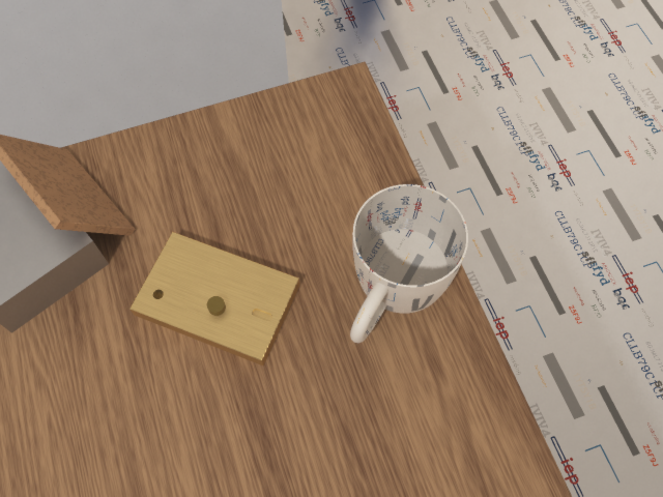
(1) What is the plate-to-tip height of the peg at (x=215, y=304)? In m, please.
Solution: 0.007 meters
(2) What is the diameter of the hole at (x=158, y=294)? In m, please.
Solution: 0.008 meters
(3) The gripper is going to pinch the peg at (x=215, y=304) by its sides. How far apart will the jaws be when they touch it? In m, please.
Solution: 0.013 meters
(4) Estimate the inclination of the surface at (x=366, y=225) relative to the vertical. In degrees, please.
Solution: 4°
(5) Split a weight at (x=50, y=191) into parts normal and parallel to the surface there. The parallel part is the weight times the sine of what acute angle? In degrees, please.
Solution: 57°
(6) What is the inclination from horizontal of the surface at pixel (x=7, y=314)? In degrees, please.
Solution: 90°
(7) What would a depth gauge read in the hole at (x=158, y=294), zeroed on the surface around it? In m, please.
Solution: 0.010 meters
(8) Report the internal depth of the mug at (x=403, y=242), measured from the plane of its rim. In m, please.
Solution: 0.059 meters
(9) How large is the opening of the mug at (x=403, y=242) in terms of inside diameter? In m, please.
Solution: 0.076 meters
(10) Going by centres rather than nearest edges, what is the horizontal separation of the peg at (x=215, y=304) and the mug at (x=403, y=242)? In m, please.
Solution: 0.142 meters
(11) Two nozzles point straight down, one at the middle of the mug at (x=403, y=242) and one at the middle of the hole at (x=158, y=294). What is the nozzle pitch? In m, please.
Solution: 0.183 meters
